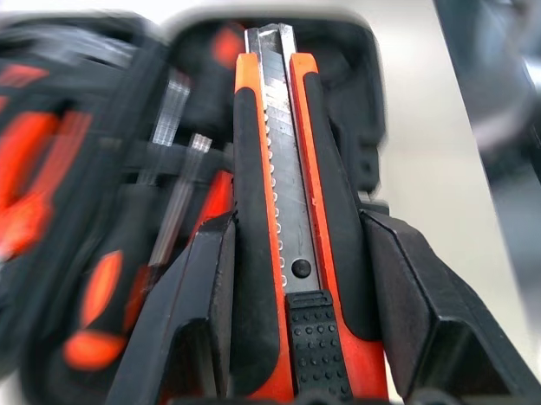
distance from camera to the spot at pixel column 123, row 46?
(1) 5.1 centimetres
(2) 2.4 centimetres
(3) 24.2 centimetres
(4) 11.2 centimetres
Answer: 3
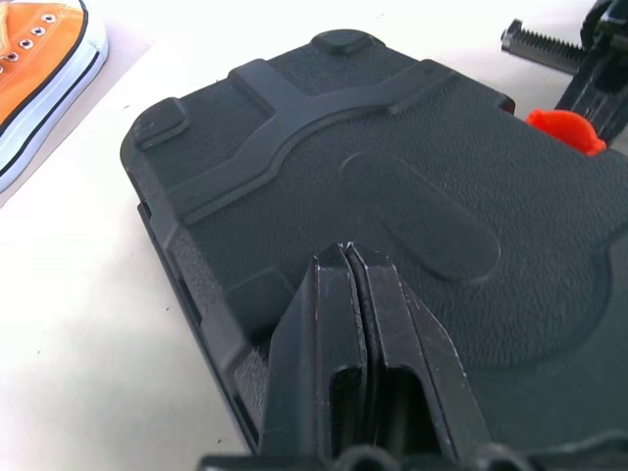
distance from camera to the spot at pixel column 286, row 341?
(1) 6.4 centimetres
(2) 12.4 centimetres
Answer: 1
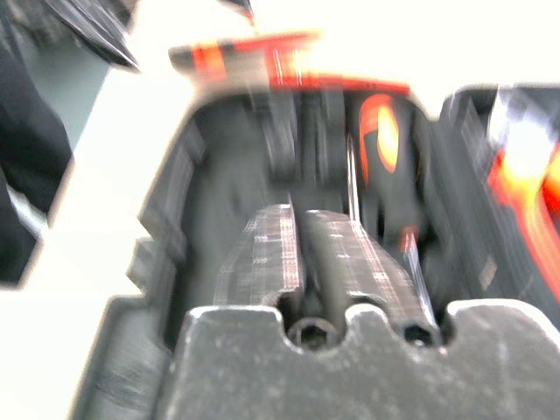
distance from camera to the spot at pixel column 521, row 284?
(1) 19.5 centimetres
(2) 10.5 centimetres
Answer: 2
